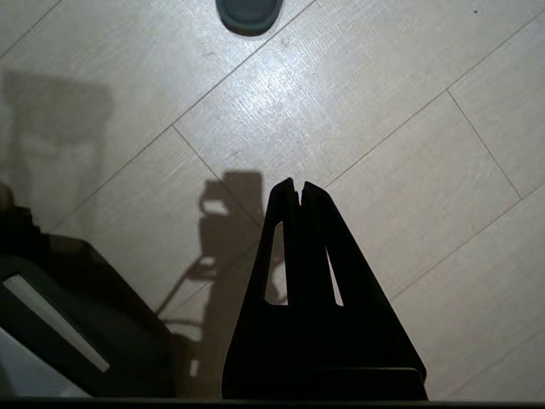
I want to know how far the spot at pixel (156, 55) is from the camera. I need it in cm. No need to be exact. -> 47 cm or so.
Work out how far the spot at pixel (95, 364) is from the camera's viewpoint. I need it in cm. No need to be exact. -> Its depth is about 32 cm.
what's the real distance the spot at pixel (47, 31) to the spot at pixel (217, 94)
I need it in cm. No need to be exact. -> Around 22 cm, point to point.
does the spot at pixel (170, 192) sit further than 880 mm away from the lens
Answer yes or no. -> no
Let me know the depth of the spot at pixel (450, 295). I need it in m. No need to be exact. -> Maybe 0.56 m.
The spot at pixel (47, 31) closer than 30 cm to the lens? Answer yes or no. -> no
